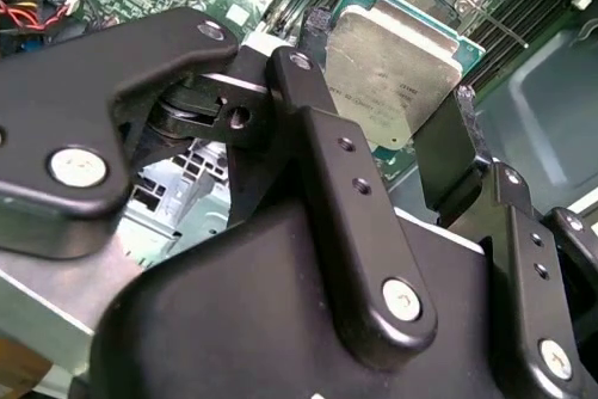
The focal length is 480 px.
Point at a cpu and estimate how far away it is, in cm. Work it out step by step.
Pixel: (394, 80)
Endpoints: (328, 34), (440, 104)
Apparent size = sqrt((440 - 328)^2 + (104 - 34)^2) = 132 px
Real size: about 4.3 cm
Distance = focal length * real size / apparent size = 480 * 4.3 / 132 = 15.6 cm
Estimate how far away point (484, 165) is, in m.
0.130
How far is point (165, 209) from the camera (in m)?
0.362
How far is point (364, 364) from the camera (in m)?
0.064
